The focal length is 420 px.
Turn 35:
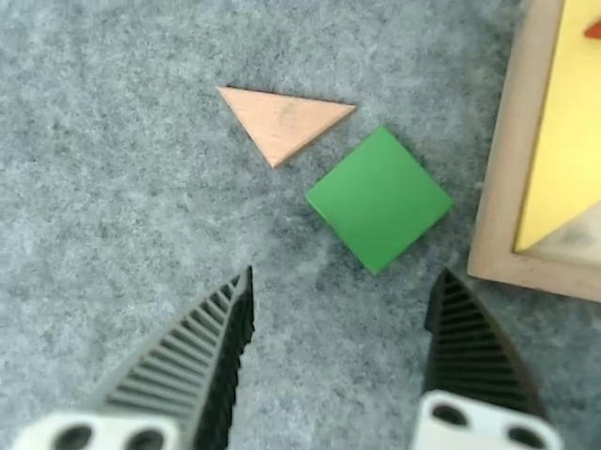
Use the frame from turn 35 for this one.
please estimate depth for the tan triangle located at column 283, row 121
14.8 cm
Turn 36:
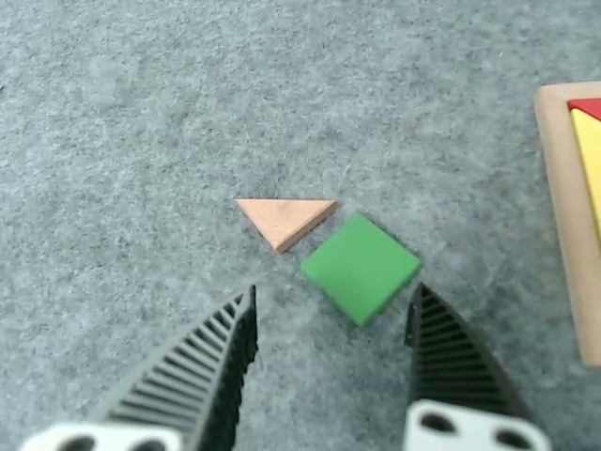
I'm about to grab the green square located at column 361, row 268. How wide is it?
3.4 cm
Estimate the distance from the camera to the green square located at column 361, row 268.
16.5 cm
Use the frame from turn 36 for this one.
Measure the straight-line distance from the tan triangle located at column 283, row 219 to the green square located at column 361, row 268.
4.3 cm
